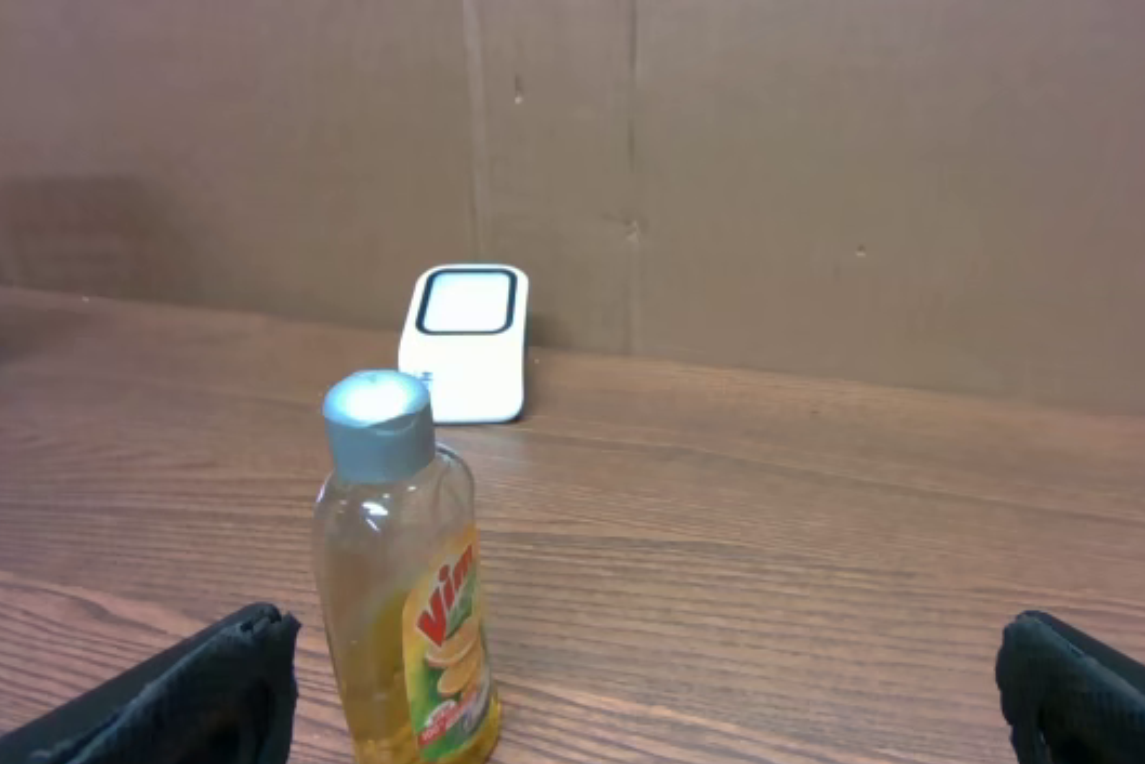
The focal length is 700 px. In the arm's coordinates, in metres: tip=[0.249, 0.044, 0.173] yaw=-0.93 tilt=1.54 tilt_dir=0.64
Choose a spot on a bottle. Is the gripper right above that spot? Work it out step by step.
Bottle: at (395, 507)
Spot straight below the gripper: below the picture
Gap right in the picture: about -0.081 m
Gap up in the picture: about 0.105 m
Picture right, in the arm's axes = (cos(yaw), sin(yaw)) = (cos(-0.93), sin(-0.93)) = (0.598, -0.802)
Picture up, in the arm's axes = (-sin(yaw), cos(yaw)) = (0.802, 0.598)
Move = gap right * picture right + gap up * picture up = -0.081 * (0.598, -0.802) + 0.105 * (0.802, 0.598) = (0.036, 0.128) m
Goal = tip + move = (0.249, 0.044) + (0.036, 0.128) = (0.285, 0.172) m
Distance to move = sqrt(0.036^2 + 0.128^2) = 0.133 m
Lined up (within 0.02 m)? 0.133 >= 0.02, so no
